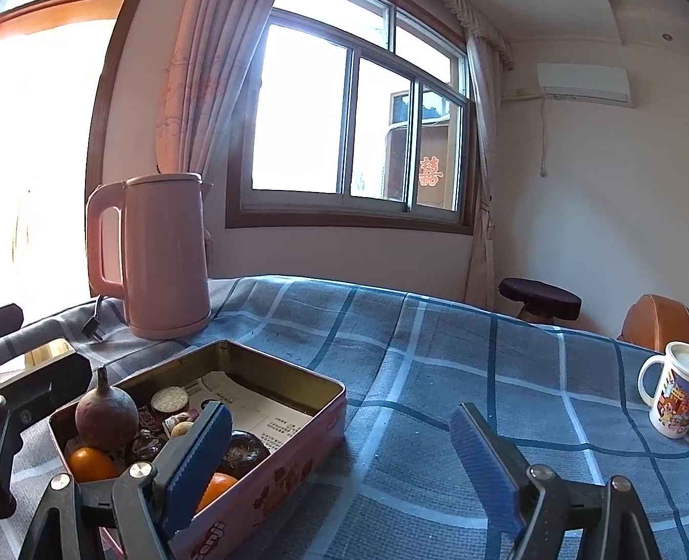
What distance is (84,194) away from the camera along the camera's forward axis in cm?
78.0

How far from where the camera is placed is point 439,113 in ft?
6.45

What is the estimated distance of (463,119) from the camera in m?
2.03

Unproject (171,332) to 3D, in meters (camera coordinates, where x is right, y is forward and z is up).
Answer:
(-0.239, 0.383, -0.067)

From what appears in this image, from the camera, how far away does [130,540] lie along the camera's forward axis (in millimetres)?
36

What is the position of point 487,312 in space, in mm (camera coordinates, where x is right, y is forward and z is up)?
(198, 402, -41)

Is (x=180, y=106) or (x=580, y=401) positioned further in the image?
(x=180, y=106)

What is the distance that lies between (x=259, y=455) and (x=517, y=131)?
109.51 inches

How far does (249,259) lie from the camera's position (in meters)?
1.22

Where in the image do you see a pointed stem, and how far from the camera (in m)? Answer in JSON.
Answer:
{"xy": [106, 415], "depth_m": 0.146}

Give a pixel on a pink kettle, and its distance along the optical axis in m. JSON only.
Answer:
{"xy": [157, 259], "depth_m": 0.371}

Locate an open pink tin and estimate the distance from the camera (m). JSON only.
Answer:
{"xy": [254, 499], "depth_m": 0.136}

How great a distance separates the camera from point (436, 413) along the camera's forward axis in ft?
0.88

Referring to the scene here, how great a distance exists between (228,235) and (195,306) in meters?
0.80

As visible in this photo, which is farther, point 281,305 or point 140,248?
point 281,305

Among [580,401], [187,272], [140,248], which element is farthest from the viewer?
[187,272]

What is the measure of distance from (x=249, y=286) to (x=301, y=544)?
1.364 ft

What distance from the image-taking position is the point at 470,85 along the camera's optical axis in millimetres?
1956

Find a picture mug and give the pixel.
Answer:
[676, 394]

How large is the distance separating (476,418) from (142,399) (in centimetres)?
25.4

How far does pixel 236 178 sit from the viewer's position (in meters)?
1.12
